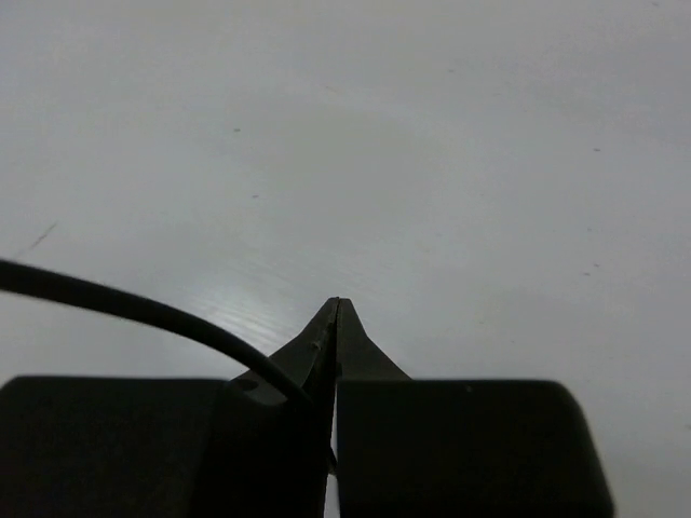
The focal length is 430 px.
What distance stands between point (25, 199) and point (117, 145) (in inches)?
3.21

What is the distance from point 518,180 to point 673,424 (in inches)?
6.36

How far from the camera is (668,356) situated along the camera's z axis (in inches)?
9.07

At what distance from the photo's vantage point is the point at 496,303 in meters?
0.25

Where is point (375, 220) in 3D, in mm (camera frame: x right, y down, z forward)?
(13, -23, 283)

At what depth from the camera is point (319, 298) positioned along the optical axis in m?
0.27

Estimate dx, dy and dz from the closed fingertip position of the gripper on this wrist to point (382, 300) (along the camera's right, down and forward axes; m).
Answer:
(0.023, 0.009, 0.114)

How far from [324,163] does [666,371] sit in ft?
0.80

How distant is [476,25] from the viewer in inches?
13.14

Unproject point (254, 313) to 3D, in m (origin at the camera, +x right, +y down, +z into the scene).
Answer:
(-0.064, 0.037, 0.271)

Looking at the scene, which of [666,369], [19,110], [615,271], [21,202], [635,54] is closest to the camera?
[666,369]

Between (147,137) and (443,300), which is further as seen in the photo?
(147,137)

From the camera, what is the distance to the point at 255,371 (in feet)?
0.28

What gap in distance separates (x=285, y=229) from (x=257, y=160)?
0.06 metres

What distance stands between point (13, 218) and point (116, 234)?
9.3 cm

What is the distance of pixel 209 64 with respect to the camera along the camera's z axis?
356mm

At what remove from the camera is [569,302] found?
9.76 inches

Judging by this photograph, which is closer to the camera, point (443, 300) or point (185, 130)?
point (443, 300)

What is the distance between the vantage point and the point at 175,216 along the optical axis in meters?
0.30

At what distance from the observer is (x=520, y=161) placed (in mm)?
286

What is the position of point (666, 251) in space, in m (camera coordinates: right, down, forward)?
(0.187, -0.002, 0.251)

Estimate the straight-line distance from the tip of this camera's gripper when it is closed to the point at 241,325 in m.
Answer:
0.14

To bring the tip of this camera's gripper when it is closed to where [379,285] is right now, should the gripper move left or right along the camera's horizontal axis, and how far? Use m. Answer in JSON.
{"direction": "right", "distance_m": 0.021}

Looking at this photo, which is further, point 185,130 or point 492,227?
point 185,130

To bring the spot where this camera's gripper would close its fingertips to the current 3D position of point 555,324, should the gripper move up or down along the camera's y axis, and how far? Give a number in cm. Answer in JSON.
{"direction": "down", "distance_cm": 2.1}

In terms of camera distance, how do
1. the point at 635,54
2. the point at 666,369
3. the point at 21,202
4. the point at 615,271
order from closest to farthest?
the point at 666,369, the point at 615,271, the point at 635,54, the point at 21,202

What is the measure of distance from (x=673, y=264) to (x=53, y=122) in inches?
18.58
